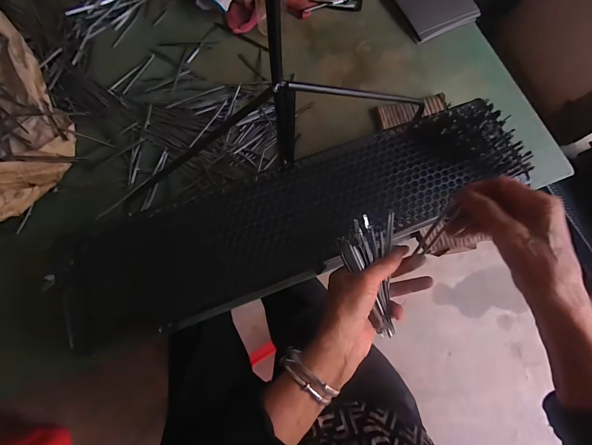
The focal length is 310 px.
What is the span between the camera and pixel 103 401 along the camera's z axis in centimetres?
86.5

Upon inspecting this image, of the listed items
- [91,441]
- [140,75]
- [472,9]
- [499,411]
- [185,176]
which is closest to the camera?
[185,176]

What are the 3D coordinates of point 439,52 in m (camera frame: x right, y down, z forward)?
(0.272, -0.320, 0.588)

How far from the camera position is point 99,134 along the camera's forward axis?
50.7 cm

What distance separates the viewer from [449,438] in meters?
0.923

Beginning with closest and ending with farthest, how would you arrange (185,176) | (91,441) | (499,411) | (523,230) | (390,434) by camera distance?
(523,230) → (390,434) → (185,176) → (91,441) → (499,411)

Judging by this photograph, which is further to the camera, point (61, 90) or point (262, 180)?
point (61, 90)

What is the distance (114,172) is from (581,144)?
1.628m

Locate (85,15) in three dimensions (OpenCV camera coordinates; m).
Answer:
(-0.374, -0.368, 0.559)

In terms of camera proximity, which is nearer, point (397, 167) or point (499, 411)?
point (397, 167)

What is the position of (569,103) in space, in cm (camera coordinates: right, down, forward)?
(108.7, -47.3, 123.5)

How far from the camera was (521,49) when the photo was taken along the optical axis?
1.286m

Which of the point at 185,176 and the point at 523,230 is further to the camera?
the point at 185,176

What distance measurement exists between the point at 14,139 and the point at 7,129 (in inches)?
0.78

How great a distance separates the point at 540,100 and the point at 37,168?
171.2 centimetres

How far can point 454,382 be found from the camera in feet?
3.221

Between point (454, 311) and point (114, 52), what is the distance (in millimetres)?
1146

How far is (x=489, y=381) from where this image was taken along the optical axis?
39.04 inches

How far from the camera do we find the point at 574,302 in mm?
266

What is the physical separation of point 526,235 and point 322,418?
311 millimetres

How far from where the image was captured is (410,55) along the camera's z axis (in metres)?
0.586

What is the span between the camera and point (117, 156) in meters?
0.507

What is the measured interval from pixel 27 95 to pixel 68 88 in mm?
55
